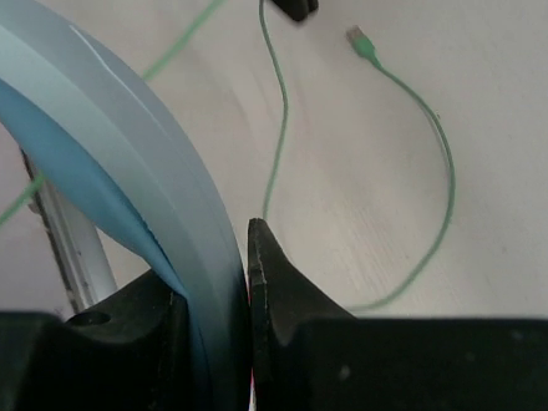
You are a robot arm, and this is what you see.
In this photo, of the headphones at pixel column 91, row 95 and the spot at pixel column 33, row 336, the one closer to the camera is the spot at pixel column 33, row 336.
The distance from the camera to the spot at pixel column 110, row 35 is 45 cm.
Seen from the camera, the spot at pixel column 481, row 137 lies at a depth of 42 cm.
Of the spot at pixel column 329, row 36 and the spot at pixel column 108, row 202, the one farther from the camera is the spot at pixel column 329, row 36.
The spot at pixel column 354, row 165 lies at roughly 42 cm from the camera.
